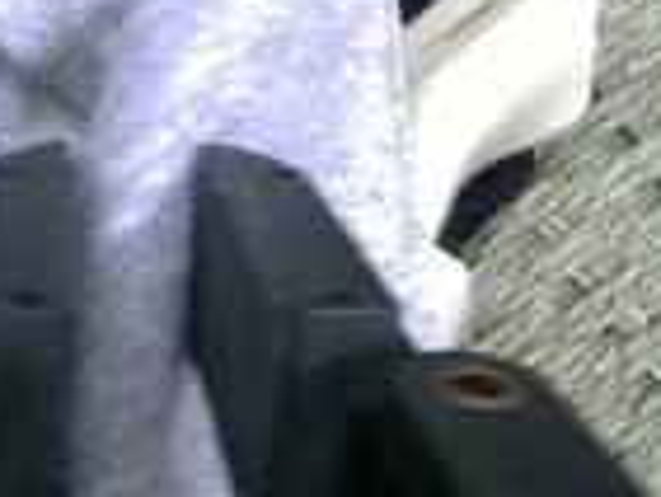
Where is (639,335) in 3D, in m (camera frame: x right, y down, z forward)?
(0.052, 0.015, 0.199)

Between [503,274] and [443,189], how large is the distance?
0.037m

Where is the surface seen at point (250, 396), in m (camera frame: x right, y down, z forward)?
(-0.007, 0.013, 0.090)

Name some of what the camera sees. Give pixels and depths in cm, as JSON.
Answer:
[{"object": "cream sock", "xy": [518, 63], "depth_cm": 16.9}]

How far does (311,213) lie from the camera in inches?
3.89

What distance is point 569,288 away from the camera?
19.9 cm

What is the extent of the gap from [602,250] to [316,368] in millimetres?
125

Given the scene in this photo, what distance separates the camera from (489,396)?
0.081 meters

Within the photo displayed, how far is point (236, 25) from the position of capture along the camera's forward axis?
0.119 m

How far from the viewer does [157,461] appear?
0.103 m

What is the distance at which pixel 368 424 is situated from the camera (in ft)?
0.274

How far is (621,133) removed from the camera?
0.670 ft

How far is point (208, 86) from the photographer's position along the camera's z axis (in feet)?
0.383

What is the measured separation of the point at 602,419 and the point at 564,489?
131 millimetres

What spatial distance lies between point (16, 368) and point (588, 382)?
0.453ft
